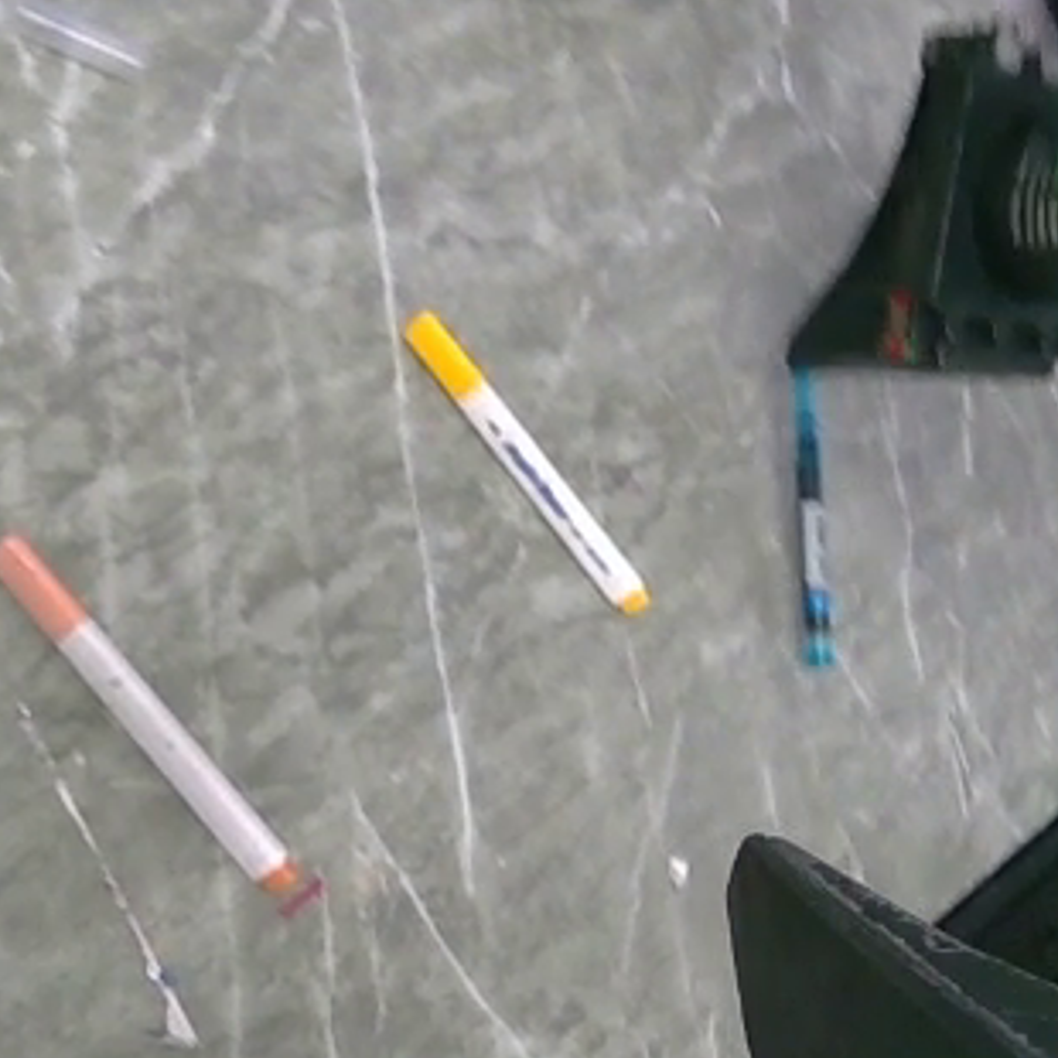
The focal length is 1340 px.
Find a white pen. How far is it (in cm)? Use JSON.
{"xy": [435, 342], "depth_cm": 44.1}
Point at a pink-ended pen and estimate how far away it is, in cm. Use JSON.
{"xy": [39, 592], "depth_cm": 36.1}
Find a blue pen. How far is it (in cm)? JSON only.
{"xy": [820, 656], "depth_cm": 50.0}
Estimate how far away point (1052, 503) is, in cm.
58.9
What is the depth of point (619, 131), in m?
0.514
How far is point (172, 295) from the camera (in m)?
0.408
